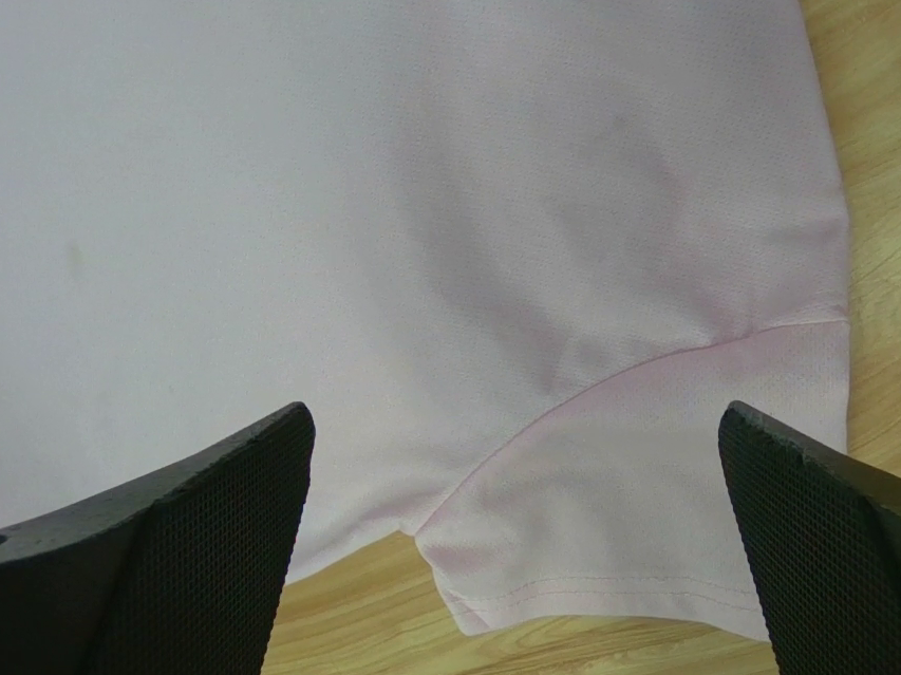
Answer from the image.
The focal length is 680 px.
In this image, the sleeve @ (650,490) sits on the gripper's right.
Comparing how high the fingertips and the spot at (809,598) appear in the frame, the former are higher.
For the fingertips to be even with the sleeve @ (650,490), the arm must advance 3.1 centimeters.
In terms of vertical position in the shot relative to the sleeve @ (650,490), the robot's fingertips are further up.
